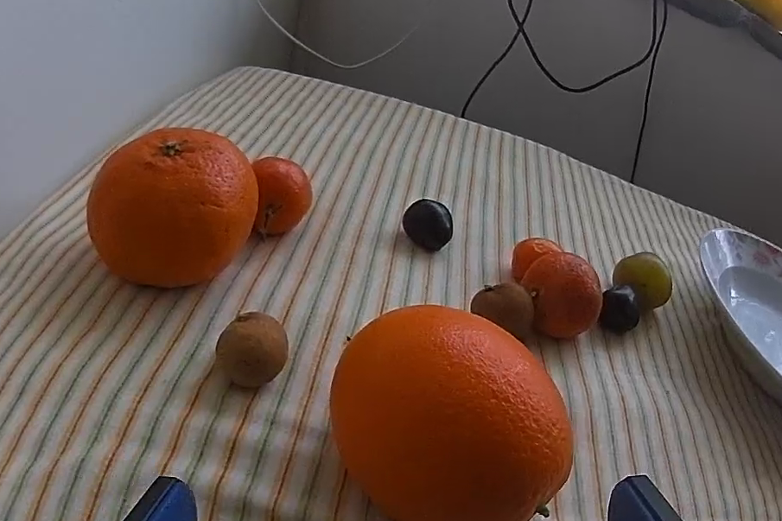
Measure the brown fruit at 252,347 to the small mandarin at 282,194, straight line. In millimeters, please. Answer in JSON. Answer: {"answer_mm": 93}
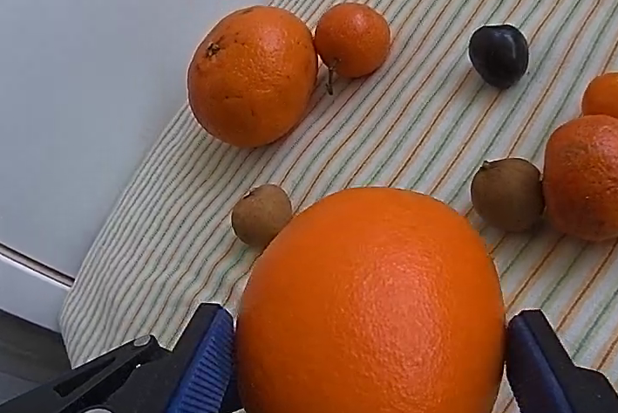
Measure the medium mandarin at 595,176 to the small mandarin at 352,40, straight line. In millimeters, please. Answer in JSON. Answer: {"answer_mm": 138}
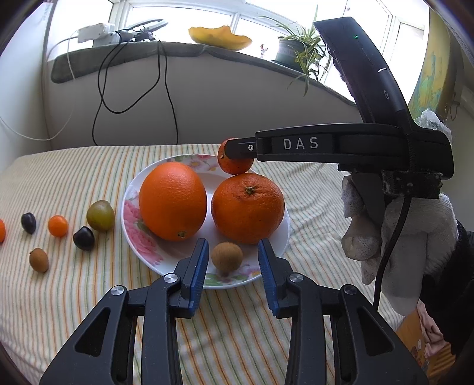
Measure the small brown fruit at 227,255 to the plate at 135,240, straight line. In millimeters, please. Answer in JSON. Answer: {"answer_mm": 79}
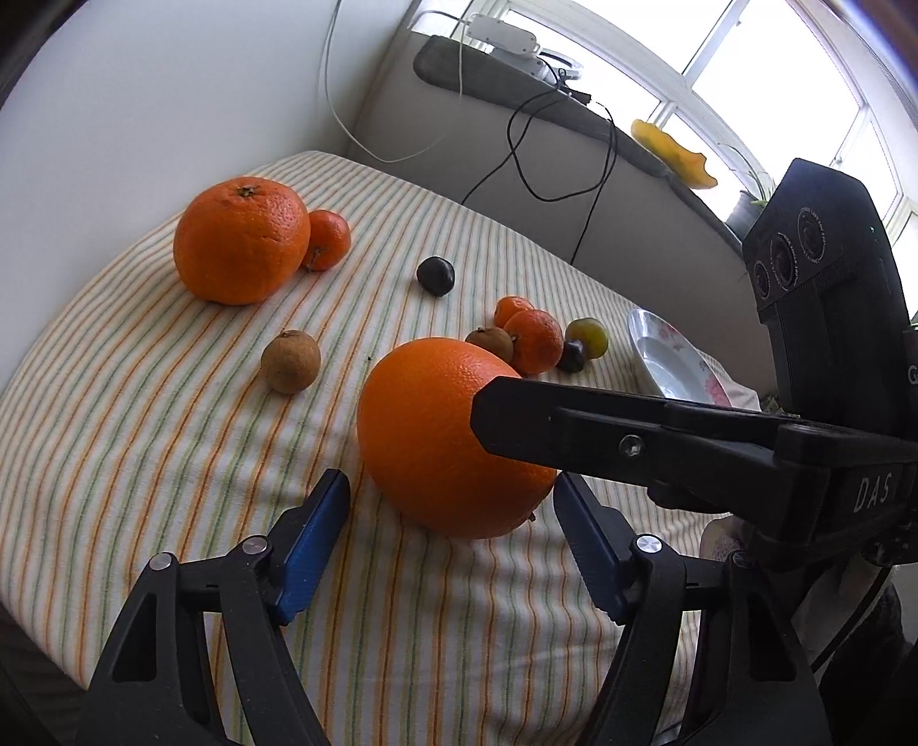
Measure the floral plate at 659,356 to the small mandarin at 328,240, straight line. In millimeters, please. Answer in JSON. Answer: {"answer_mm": 313}
